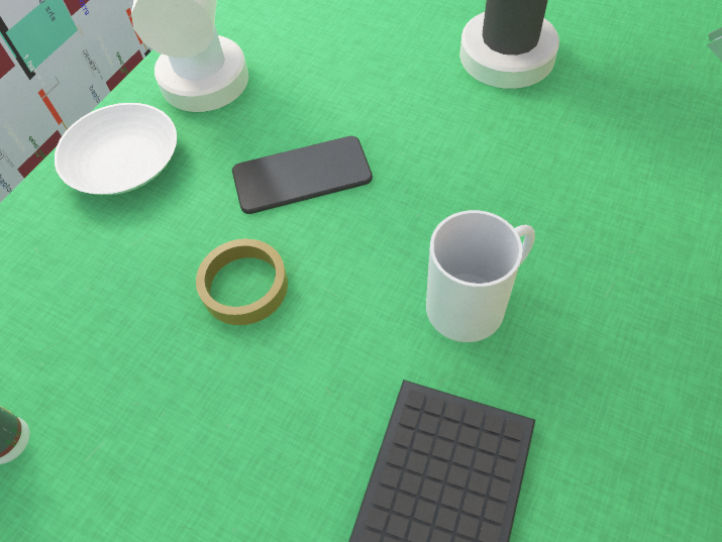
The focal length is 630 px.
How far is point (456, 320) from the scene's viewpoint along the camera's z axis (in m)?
0.605

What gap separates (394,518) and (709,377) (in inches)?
13.28

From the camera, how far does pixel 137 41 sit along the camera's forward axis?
1.277 meters

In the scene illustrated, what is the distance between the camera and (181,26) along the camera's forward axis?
73.4 centimetres

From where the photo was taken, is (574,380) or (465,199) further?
(465,199)

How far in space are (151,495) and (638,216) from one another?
0.590 metres

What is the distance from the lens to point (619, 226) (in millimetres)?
705

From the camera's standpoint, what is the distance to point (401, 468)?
56.4 centimetres

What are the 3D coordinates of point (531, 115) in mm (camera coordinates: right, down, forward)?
(218, -199, 802)

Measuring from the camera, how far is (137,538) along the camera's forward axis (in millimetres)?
559

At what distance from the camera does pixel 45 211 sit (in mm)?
762

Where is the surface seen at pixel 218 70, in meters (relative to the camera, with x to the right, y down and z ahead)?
(-0.184, -0.261, 0.825)

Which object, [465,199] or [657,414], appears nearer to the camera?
[657,414]

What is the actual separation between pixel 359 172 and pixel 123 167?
0.294 meters

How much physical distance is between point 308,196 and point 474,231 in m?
0.223

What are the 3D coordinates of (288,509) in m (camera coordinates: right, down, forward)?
(-0.065, 0.215, 0.565)

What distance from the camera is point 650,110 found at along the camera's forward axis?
795 millimetres

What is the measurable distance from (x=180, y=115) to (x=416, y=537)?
1.969 feet

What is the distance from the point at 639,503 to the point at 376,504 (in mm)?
234

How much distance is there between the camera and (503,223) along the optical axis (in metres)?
0.580
